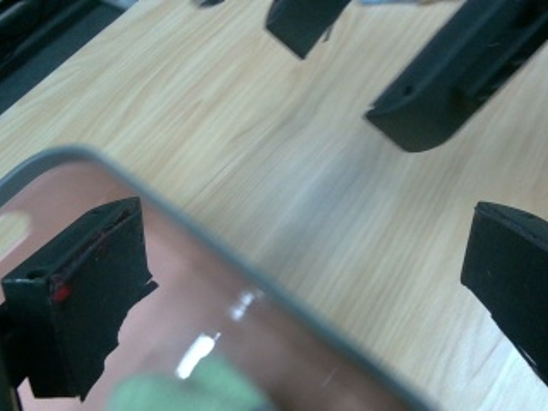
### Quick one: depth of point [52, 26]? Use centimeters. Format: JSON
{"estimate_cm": 168.4}

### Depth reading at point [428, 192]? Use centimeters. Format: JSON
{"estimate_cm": 26.3}

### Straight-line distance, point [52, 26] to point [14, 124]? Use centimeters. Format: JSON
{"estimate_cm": 168.1}

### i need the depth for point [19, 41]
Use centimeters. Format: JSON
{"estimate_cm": 166.4}

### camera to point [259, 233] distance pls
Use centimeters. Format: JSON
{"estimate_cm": 26.7}

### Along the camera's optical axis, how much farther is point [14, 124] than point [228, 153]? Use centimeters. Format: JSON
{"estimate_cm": 6.5}

